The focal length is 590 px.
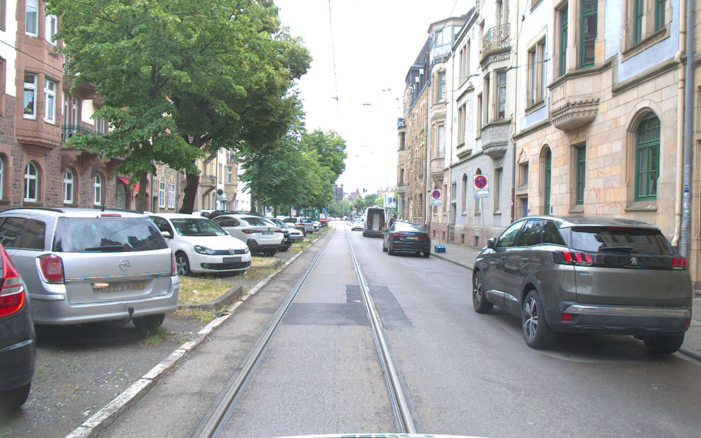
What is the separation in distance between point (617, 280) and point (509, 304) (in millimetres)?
2221

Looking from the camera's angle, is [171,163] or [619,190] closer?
[171,163]

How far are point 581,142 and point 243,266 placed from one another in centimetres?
1045

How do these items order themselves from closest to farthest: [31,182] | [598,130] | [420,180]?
[598,130]
[31,182]
[420,180]

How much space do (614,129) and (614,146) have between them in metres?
0.44

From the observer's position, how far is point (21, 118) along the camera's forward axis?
1073 inches

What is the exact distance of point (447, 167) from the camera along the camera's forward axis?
38601 millimetres

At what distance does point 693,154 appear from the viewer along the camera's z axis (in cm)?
1166

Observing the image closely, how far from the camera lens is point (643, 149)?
47.1 ft

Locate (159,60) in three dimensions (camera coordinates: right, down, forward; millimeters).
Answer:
(-3451, -2592, 10330)

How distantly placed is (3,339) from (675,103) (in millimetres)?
12774

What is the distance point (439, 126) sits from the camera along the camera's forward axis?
4068cm

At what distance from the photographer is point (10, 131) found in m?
26.6

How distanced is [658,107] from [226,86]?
9.44 meters

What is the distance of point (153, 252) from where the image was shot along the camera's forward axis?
676 cm

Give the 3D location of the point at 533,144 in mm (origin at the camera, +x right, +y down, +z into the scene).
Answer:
(6491, -2479, 21531)

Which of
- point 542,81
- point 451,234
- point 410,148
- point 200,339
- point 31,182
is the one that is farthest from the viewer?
point 410,148

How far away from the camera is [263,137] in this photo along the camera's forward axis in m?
21.2

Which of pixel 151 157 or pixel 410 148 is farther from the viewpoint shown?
pixel 410 148

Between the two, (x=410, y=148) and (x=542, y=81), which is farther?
(x=410, y=148)

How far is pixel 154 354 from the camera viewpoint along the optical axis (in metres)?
6.19

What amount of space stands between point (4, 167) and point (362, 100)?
19228mm

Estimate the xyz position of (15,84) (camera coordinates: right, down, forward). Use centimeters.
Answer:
(-1560, -572, 2701)
